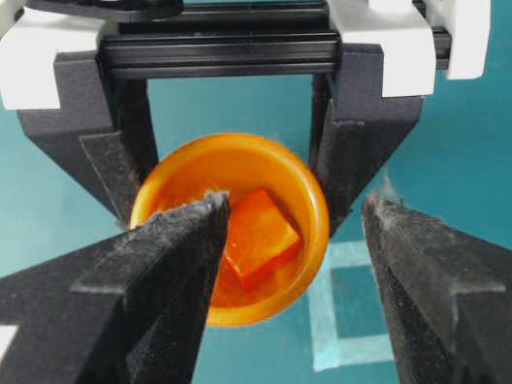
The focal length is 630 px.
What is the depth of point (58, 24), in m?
0.135
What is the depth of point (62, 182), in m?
0.299
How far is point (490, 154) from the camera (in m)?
0.307
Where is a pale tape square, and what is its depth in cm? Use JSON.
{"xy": [354, 304], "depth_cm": 28.4}
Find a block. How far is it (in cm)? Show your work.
Pixel: (260, 236)
Edge pixels: (226, 259), (284, 217)
Size in pixels = √((284 - 226)² + (259 - 217)²) = 72 px
Physical size ≈ 2.0 cm
Depth = focal length × physical size / size in pixels = 630 × 2.0 / 72 = 17.5 cm
